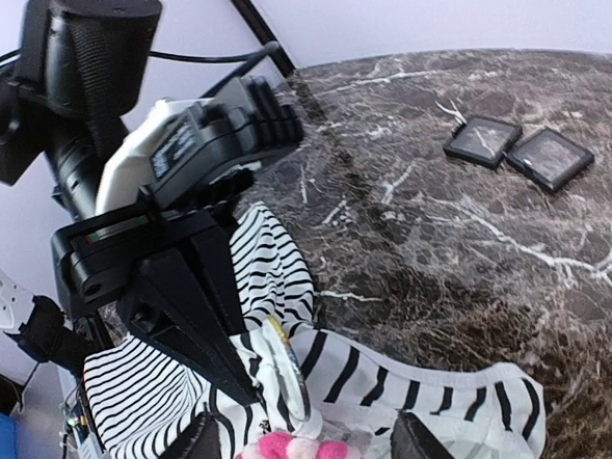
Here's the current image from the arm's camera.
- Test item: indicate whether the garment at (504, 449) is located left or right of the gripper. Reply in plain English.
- Going by the photo, right.
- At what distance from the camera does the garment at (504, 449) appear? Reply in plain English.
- 6.5 inches, roughly.
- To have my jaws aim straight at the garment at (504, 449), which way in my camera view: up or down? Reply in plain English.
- Nudge it down.
